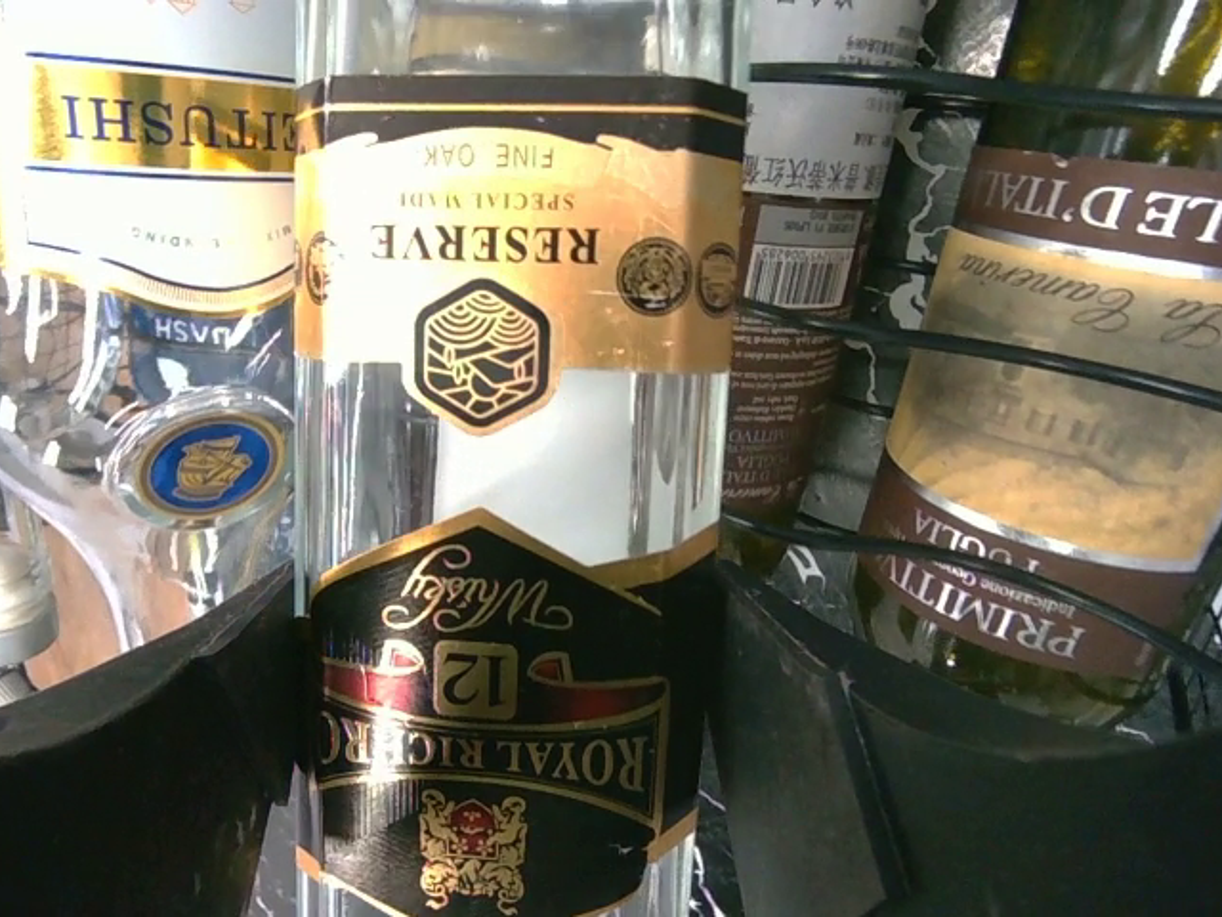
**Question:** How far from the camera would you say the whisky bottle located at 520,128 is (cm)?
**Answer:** About 10 cm.

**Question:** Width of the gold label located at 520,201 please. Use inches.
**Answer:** Somewhere near 2 in.

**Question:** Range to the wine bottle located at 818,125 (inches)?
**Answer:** Roughly 7 in.

